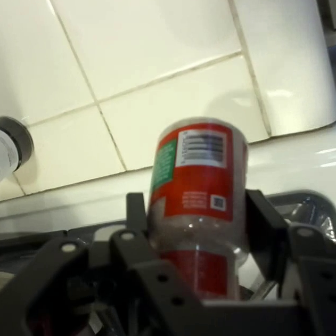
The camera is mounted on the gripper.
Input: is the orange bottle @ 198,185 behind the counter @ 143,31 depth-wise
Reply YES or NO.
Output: NO
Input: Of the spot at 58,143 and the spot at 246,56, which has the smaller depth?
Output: The spot at 246,56
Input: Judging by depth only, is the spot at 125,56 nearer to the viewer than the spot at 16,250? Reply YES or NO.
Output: YES
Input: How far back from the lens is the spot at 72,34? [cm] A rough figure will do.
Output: 27 cm
